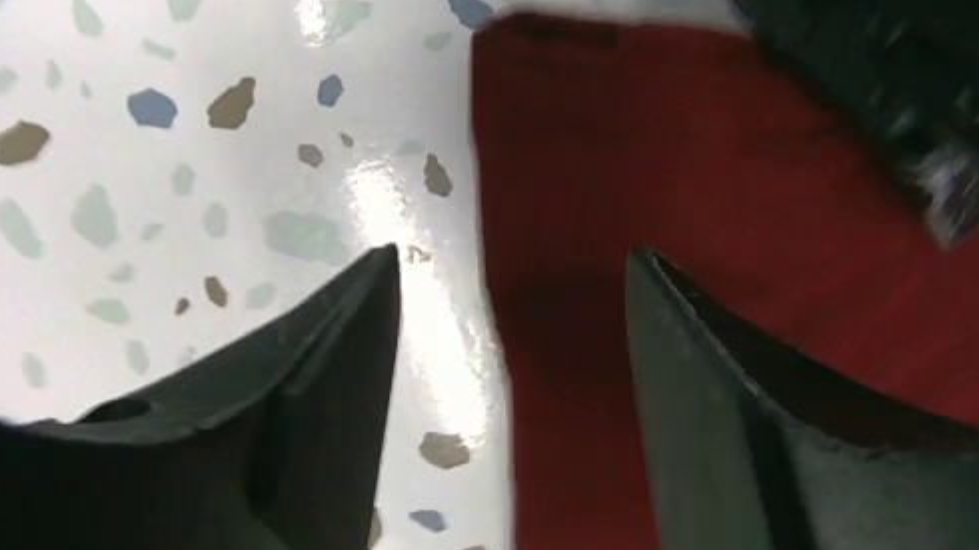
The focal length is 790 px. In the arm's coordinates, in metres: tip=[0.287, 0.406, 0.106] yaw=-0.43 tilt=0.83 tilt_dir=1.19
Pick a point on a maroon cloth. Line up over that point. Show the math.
Maroon cloth: pixel (624, 139)
Going straight down, the gripper lands at: (527, 217)
Offset right in the picture ≈ 0.029 m
Offset up in the picture ≈ 0.024 m
Picture right, in the arm's axes = (cos(yaw), sin(yaw)) = (cos(-0.43), sin(-0.43)) = (0.909, -0.417)
Picture up, in the arm's axes = (-sin(yaw), cos(yaw)) = (0.417, 0.909)
Move = offset right × picture right + offset up × picture up = 0.029 × (0.909, -0.417) + 0.024 × (0.417, 0.909) = (0.036, 0.010) m
Goal = tip + move = (0.287, 0.406) + (0.036, 0.010) = (0.323, 0.416) m
Distance to move = √(0.036² + 0.010²) = 0.037 m
Lined up already (within 0.02 m)? 0.037 ≥ 0.02, so no
